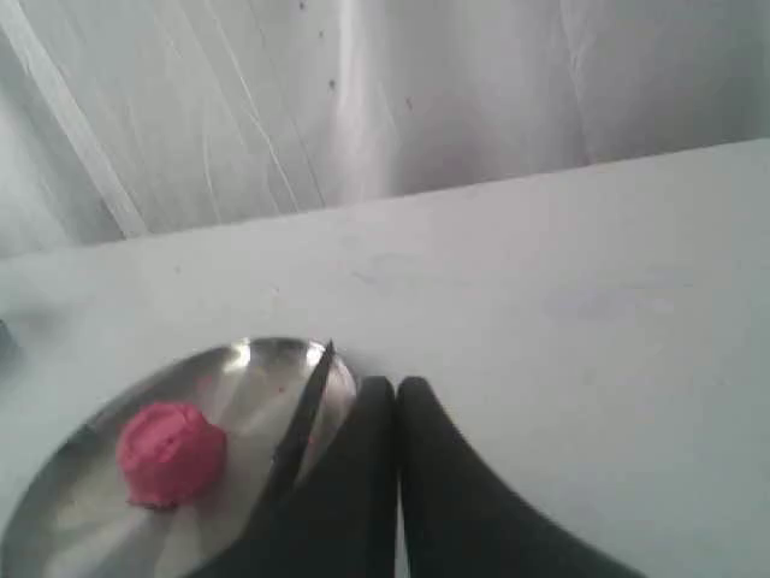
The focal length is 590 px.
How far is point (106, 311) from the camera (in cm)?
78.6
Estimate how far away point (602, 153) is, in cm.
75.4
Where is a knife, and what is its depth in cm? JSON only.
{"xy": [303, 419], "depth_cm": 46.0}
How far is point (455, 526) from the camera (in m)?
0.067
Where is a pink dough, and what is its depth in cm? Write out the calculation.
Position in the image: (170, 453)
Edge pixels: (116, 455), (225, 455)
Size in pixels = 225 - 116 = 109 px
Physical size ≈ 7.7 cm
Depth = focal length · physical size / size in pixels = 590 · 7.7 / 109 = 41.7 cm
